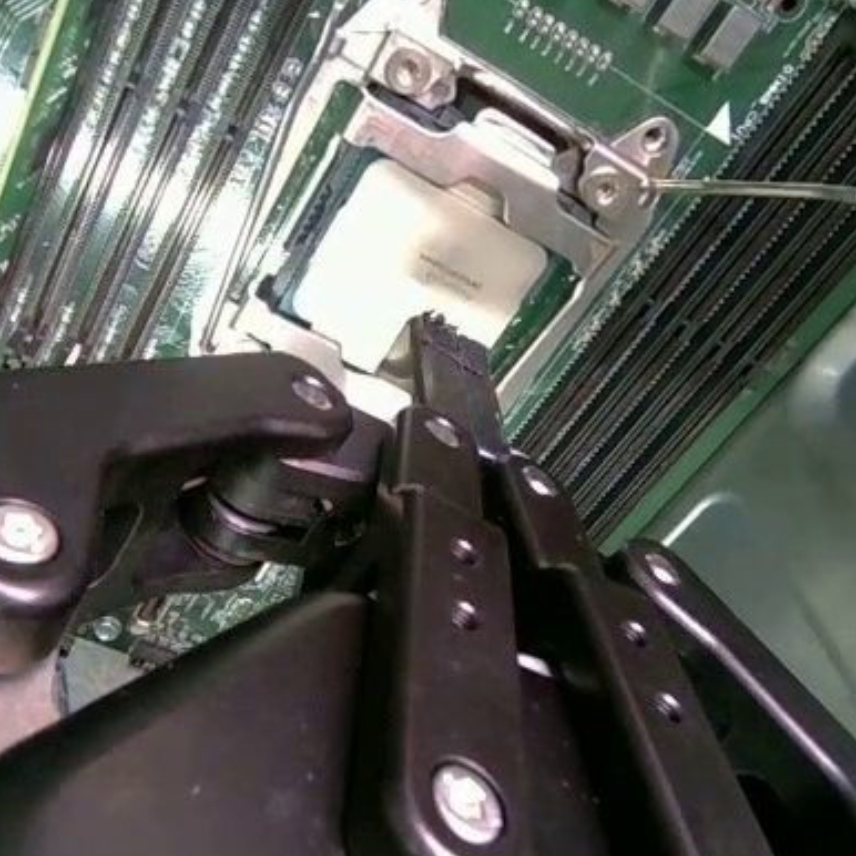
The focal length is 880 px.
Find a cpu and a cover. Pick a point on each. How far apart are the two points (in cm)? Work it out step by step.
Cpu: pixel (404, 260), depth ~ 18.0 cm
Cover: pixel (500, 143), depth ~ 16.3 cm
Difference in the image plane ~ 2.5 cm
Depth difference = 18.0 - 16.3 = 1.7 cm
Straight-line distance = sqrt(difference in the image plane**2 + depth difference**2) = sqrt(2.5**2 + 1.7**2) = 3.0 cm
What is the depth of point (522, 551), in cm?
11.2
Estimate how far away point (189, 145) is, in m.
0.17
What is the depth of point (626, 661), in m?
0.09
